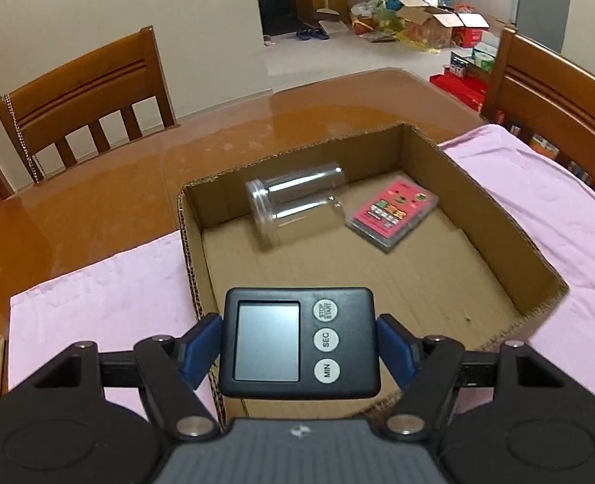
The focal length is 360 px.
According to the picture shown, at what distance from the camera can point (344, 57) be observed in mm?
2621

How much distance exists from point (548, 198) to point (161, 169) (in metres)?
0.51

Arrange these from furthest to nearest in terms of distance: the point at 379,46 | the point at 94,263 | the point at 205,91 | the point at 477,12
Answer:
the point at 477,12
the point at 379,46
the point at 205,91
the point at 94,263

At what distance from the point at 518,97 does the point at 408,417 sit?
0.64m

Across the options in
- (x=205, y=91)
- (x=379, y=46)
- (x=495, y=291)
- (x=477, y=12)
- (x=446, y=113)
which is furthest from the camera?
(x=477, y=12)

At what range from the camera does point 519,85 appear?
1.620 feet

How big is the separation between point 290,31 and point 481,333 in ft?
12.09

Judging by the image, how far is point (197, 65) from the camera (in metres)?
1.81

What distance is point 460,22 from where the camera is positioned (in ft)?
8.35

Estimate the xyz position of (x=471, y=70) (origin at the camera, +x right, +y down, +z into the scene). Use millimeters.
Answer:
(889, -871, 1528)

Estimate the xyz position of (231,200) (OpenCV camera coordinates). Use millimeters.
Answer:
(-66, -41, 353)

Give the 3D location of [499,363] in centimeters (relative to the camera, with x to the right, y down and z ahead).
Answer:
(5.3, 3.2, 8.0)

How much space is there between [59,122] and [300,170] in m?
0.60

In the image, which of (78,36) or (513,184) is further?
(78,36)

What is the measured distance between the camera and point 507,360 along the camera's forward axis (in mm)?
79

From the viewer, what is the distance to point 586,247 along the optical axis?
0.31 m

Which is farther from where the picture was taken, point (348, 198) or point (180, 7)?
point (180, 7)

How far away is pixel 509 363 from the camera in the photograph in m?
0.08

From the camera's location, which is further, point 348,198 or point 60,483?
point 348,198

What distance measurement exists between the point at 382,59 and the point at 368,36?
63.7cm

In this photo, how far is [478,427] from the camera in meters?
0.06

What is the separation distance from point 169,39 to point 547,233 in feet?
6.40

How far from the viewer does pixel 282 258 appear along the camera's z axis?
0.33 meters
